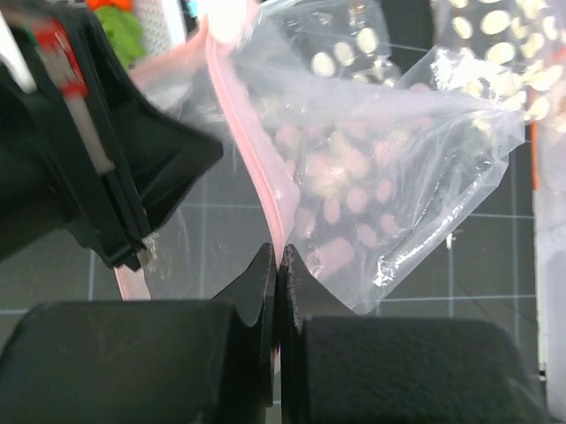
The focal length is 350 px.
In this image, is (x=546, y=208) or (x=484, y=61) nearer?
(x=484, y=61)

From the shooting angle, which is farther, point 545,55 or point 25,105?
point 545,55

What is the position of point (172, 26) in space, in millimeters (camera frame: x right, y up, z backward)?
(-90, 150, -277)

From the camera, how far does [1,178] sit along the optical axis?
10.5 cm

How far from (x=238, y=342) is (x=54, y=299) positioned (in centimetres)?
37.2

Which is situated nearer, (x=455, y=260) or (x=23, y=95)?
(x=23, y=95)

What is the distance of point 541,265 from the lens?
48.0 centimetres

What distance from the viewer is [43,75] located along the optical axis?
96 mm

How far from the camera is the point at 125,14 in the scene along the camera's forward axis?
33.2 cm

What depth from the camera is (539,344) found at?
1.547 ft

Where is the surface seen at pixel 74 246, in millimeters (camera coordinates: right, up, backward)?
(-209, -35, -342)

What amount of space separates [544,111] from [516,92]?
62mm

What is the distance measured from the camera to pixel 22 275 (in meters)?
0.330

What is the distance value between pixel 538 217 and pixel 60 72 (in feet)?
1.875

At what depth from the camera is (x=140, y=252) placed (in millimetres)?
144

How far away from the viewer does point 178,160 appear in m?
0.177

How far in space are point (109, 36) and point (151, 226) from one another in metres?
0.255

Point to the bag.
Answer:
(380, 177)
